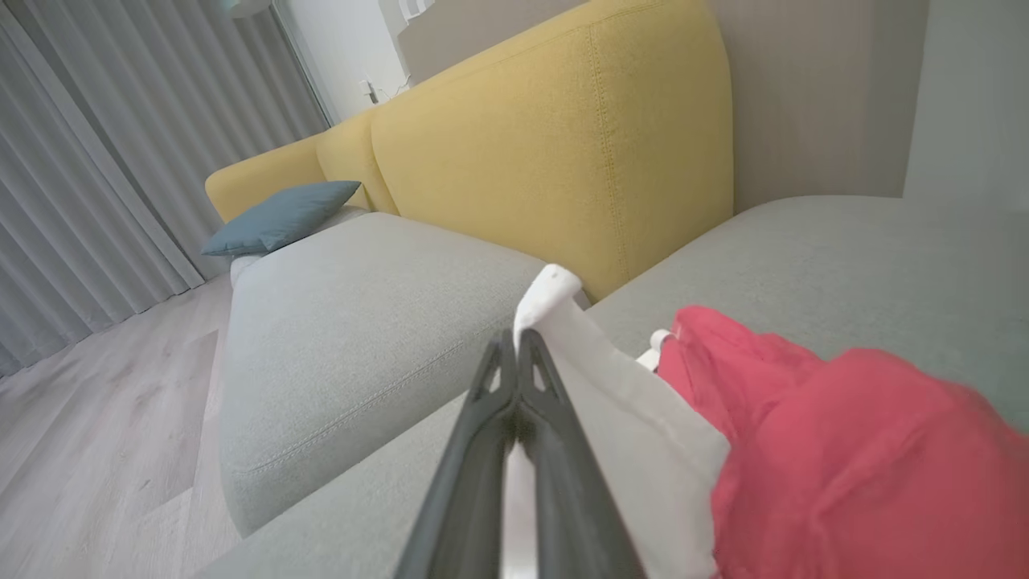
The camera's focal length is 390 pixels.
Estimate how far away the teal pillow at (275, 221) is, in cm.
144.9
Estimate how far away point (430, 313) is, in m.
0.577
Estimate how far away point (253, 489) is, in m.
0.434
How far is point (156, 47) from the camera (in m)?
2.465
